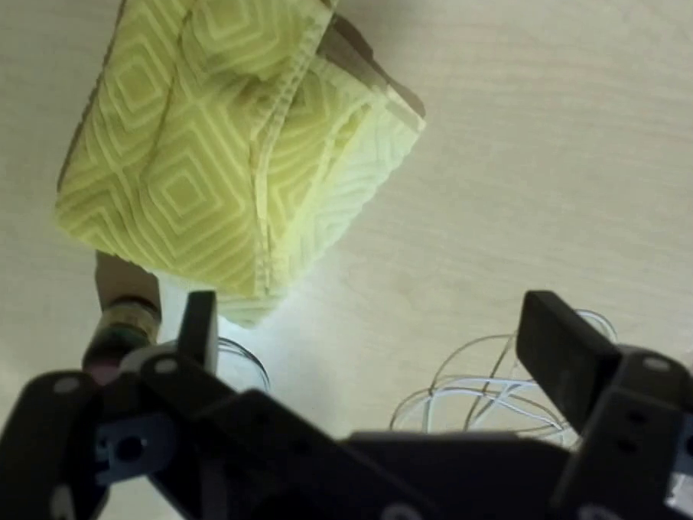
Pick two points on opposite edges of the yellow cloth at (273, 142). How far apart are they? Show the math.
Physical size ≈ 19.6 cm
Endpoints: (109, 56), (372, 194)
Size in pixels = √((372 - 109)² + (194 - 56)²) = 297 px
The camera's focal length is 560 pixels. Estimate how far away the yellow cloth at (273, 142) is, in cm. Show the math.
Depth = focal length × physical size / size in pixels = 560 × 19.6 / 297 = 37.0 cm
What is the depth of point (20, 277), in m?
0.44
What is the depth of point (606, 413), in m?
0.09
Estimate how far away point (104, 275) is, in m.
0.44
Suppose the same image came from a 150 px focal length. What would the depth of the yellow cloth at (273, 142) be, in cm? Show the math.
Depth = focal length × physical size / size in pixels = 150 × 19.6 / 297 = 9.9 cm
